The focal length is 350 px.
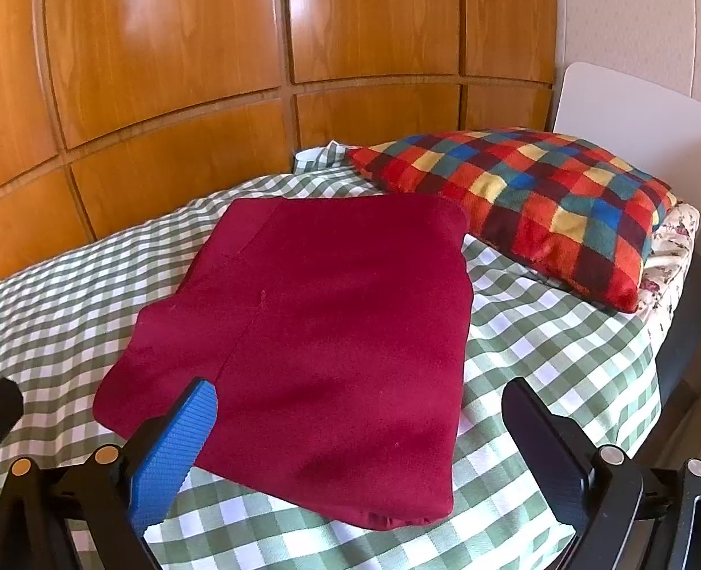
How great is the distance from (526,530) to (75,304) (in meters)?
0.453

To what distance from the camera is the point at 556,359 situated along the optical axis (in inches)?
8.63

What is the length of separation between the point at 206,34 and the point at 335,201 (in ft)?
1.250

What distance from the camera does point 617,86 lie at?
22.89 inches

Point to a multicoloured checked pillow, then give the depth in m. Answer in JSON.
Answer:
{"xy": [532, 204], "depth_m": 0.319}

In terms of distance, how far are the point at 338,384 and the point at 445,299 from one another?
87 millimetres

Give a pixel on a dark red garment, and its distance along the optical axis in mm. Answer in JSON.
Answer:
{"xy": [315, 325], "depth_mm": 190}

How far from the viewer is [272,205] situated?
0.301 meters

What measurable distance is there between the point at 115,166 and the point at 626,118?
1087 millimetres

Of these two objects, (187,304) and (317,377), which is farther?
(187,304)

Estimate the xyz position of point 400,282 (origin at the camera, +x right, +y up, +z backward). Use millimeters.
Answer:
(30, 1, -212)

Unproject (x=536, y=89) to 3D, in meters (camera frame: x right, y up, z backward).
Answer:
(0.497, 0.529, -0.751)

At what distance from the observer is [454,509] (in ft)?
0.500

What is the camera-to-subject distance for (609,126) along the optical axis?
65.3 centimetres

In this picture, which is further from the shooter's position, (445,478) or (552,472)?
(445,478)

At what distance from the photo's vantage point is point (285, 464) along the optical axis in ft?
0.459

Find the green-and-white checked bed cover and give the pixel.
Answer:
[46,314]

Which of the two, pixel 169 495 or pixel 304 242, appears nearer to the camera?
pixel 169 495

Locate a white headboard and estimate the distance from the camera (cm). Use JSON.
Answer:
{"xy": [640, 130], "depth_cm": 57.7}

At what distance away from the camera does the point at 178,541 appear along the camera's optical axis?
0.451 feet

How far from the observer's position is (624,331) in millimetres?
220
